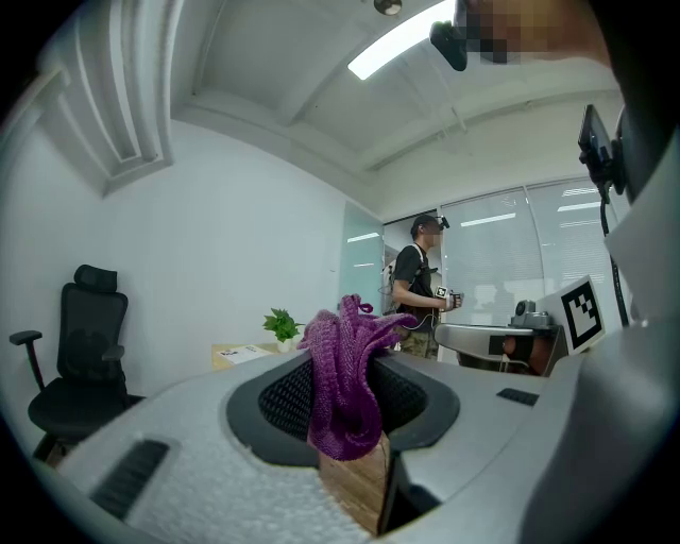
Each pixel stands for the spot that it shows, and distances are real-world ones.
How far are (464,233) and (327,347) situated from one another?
6.987 ft

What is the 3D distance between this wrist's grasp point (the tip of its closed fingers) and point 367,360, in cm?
2.5

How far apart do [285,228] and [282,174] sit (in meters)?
0.614

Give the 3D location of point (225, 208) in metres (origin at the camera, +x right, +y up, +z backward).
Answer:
(-0.964, 0.517, -1.145)

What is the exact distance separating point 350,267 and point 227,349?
1526mm

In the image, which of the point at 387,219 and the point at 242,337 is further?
the point at 387,219

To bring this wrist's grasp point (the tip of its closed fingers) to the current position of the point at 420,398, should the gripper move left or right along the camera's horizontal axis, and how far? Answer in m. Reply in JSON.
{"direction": "right", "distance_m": 0.028}

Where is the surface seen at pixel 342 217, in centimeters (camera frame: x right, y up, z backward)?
(4.0, 66.5, -197.4)

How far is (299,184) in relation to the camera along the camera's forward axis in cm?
162.4

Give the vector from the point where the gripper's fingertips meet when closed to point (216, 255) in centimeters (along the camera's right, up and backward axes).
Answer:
(-98.6, 16.5, -97.7)

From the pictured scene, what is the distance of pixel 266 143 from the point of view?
150.6cm

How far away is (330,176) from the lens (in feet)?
6.994

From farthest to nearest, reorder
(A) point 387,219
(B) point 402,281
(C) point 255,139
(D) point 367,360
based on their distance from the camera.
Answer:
(A) point 387,219 > (C) point 255,139 > (B) point 402,281 > (D) point 367,360

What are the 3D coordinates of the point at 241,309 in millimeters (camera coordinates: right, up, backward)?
(-803, -331, -1178)

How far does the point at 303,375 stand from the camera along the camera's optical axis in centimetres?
8.1

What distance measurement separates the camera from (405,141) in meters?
1.910

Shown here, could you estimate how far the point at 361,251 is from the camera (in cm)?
212.9

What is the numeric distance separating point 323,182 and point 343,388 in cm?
211.6

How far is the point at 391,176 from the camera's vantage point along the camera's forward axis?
8.095ft

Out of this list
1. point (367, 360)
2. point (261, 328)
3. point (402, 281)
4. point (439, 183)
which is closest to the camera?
point (367, 360)

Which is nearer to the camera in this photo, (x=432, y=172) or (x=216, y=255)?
(x=216, y=255)

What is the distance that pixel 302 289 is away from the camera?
1.559 meters

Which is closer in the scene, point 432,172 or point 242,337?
point 242,337

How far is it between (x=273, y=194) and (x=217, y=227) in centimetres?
62.2

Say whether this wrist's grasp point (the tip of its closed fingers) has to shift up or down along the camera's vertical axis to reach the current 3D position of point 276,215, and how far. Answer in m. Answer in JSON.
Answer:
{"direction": "up", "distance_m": 0.578}

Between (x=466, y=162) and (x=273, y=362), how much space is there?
277.5 centimetres

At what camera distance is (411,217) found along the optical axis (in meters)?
2.135
